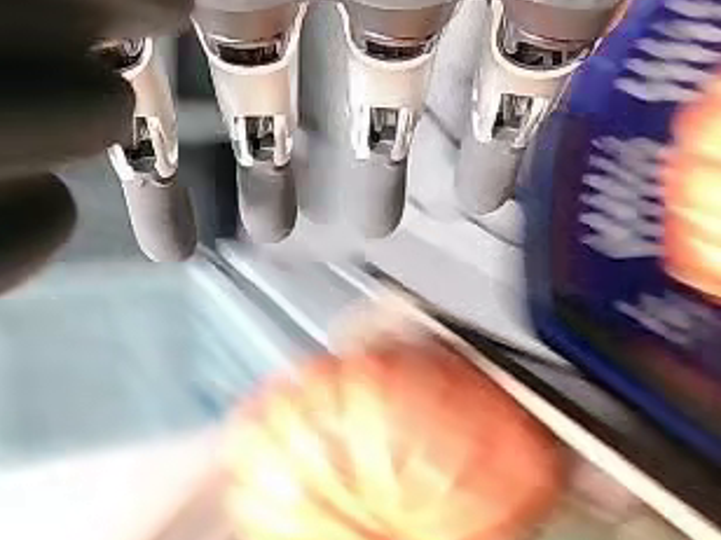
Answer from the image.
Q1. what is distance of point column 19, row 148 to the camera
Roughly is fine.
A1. about 6 centimetres

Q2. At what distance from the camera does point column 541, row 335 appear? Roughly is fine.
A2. about 61 centimetres

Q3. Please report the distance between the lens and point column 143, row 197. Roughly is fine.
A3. about 16 centimetres

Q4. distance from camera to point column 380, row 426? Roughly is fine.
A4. about 49 centimetres

